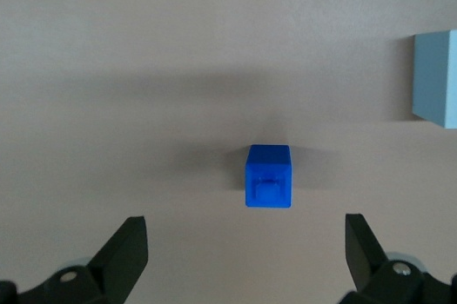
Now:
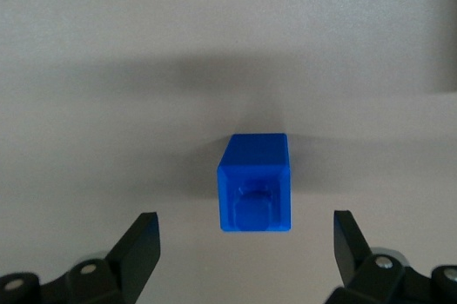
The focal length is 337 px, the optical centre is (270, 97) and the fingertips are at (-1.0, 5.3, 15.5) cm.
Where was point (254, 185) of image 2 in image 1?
[269, 176]
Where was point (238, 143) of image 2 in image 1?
[256, 150]
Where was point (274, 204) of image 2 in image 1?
[281, 189]
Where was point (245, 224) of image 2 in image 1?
[262, 201]
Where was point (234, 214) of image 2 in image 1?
[256, 194]
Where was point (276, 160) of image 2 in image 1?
[283, 161]
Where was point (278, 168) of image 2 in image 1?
[284, 166]
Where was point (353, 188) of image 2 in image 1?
[335, 185]
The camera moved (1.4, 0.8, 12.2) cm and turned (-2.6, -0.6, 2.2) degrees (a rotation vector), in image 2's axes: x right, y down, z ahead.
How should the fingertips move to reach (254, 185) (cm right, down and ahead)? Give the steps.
Same point in image 1: (269, 176)
Lens distortion: small
Without the rotation = (269, 176) rotated by (2.6, 0.6, -2.2) degrees = (275, 160)
Shift in y = 160 − 185 = -25 px
Pixels from centre = 160 − 97 = 63 px
Depth = (focal length × move down − pixels from centre × move ahead) / shift = (337 × 0.8 − 63 × 12.2) / (-25) = (269.6 − 768.6) / (-25) = -499 / (-25) = 20.0 cm
Right of the camera = (x − centre x) × depth / focal length = (254 − 270) × 20.0 / 337 = -0.9 cm
Down from the camera = (y − centre y) × depth / focal length = (185 − 97) × 20.0 / 337 = 5.2 cm
Offset = (right, down, depth) − fingertips = (-0.9, 5.2, 20.0) − (-1.0, 5.3, 15.5) = (0.1, -0.1, 4.5) cm
Between the fingers? no
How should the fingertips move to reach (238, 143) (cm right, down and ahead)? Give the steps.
Same point in image 1: (256, 150)
Lens distortion: small
Without the rotation = (256, 150) rotated by (2.6, 0.6, -2.2) degrees = (261, 135)
Shift in x = 261 − 238 = 23 px
Pixels from centre = 261 − 270 = -9 px
Depth = (focal length × move right − pixels from centre × move ahead) / shift = (337 × 1.4 − (-9) × 12.2) / 23 = (471.8 − (-109.8)) / 23 = 581.6 / 23 = 25.3 cm
Right of the camera = (x − centre x) × depth / focal length = (238 − 270) × 25.3 / 337 = -2.4 cm
Down from the camera = (y − centre y) × depth / focal length = (143 − 97) × 25.3 / 337 = 3.5 cm
Offset = (right, down, depth) − fingertips = (-2.4, 3.5, 25.3) − (-1.0, 5.3, 15.5) = (-1.4, -1.8, 9.8) cm
Between the fingers? no
